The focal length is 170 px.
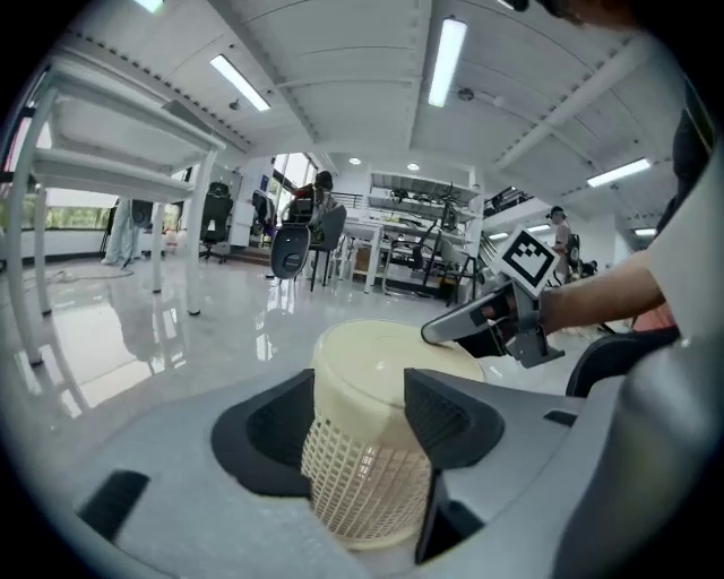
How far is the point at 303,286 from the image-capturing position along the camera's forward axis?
168.3 centimetres

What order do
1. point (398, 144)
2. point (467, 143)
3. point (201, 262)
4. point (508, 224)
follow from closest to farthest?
point (201, 262) < point (467, 143) < point (398, 144) < point (508, 224)

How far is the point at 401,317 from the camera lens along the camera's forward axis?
1.230m

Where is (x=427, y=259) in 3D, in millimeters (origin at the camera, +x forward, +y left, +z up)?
(2656, -1076, 417)

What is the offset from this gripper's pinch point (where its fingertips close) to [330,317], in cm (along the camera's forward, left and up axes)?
(86.2, 18.1, -13.3)

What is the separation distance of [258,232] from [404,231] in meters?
3.817

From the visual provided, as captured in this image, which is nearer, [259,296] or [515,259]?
[515,259]

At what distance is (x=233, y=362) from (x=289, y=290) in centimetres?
106.0

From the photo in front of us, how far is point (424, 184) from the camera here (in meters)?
2.630

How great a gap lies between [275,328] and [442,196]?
3.105 m

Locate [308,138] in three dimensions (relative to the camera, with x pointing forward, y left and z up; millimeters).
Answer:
(2864, 1107, 3100)

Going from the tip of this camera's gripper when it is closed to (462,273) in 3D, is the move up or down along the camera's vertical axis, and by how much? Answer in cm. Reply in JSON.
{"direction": "up", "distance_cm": 19.6}

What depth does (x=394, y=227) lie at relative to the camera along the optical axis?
274.1cm

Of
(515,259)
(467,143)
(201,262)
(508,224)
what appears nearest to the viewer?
(515,259)

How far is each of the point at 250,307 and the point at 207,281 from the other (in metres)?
0.769

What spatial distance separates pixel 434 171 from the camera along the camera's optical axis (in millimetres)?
4816

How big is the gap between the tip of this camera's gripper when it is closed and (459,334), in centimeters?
13.5

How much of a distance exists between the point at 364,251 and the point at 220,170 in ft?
11.163

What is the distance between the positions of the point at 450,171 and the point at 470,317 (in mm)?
6420

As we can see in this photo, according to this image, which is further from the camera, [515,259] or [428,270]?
[428,270]

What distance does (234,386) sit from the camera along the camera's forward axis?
33.1 centimetres

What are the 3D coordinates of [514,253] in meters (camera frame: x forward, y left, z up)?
(0.156, -0.176, 0.036)

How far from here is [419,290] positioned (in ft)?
9.111

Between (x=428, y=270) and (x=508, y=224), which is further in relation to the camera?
(x=508, y=224)

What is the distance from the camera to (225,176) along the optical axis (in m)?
2.643

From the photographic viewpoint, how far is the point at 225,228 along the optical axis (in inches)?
87.93

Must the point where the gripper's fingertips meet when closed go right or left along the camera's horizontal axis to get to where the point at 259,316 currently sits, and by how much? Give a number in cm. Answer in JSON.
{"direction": "left", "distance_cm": 51.5}
